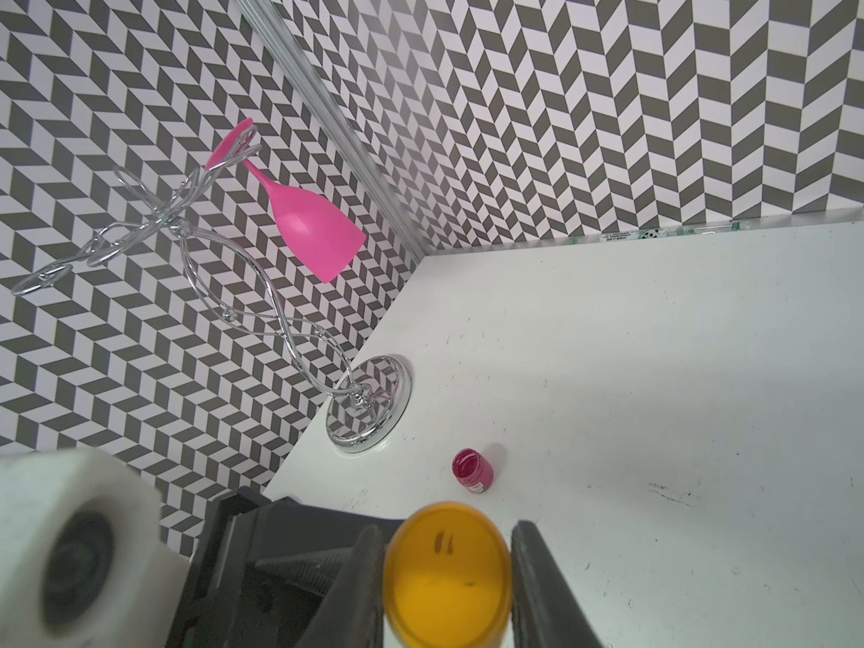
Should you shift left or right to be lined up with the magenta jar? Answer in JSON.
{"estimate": "right"}

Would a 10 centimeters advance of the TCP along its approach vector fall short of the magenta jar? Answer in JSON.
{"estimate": true}

